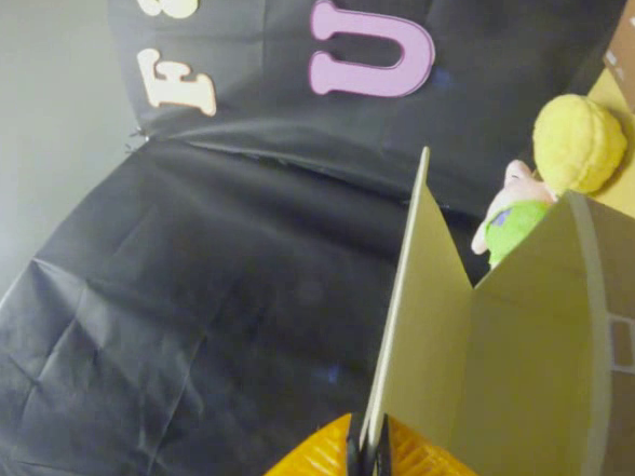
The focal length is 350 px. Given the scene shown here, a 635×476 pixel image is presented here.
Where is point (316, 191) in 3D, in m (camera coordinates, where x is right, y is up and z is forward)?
(-0.004, 0.162, 1.068)

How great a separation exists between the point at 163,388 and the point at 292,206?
671mm

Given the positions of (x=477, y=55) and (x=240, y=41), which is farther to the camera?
(x=240, y=41)

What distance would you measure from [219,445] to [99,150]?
1.469 meters

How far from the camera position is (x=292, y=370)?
2.286 ft

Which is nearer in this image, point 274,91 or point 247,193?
point 274,91

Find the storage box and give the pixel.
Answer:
(621, 361)

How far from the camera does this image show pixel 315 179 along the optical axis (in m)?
1.108

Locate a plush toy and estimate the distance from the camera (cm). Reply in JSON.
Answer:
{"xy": [551, 172], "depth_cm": 42.7}

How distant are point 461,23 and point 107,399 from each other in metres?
1.213

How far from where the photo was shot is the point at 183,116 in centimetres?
118.5

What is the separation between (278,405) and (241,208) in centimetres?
64.3

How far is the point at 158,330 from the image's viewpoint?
2.437ft

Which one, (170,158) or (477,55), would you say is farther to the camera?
(170,158)

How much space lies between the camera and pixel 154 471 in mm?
504

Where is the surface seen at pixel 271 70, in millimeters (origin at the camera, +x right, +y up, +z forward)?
(-148, 548, 904)

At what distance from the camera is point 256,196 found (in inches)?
42.55

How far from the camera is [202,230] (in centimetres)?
97.6

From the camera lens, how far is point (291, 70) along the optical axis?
88.7cm
